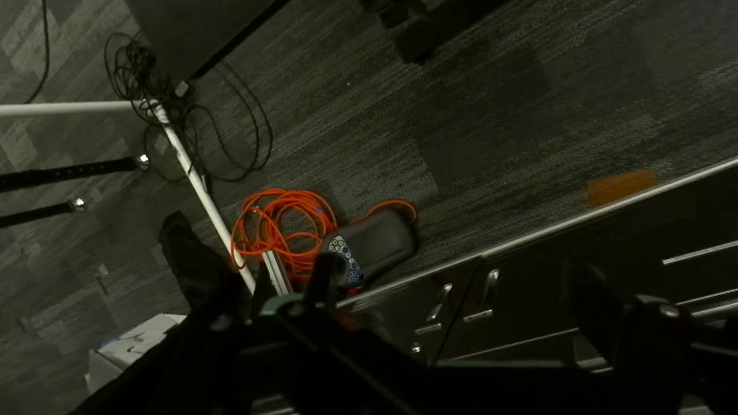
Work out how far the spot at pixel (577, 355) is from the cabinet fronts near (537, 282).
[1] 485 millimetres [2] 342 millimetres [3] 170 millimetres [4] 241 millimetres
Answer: [4]
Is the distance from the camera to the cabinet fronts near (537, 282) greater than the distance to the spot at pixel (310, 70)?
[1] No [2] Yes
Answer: [1]
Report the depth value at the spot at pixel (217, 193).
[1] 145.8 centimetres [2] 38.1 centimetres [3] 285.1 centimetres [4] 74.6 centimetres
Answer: [1]
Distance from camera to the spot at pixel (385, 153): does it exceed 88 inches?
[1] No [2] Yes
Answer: [1]
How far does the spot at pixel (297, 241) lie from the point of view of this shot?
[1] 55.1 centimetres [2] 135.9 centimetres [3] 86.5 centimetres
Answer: [2]
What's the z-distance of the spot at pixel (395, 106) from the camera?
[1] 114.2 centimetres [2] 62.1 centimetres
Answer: [1]
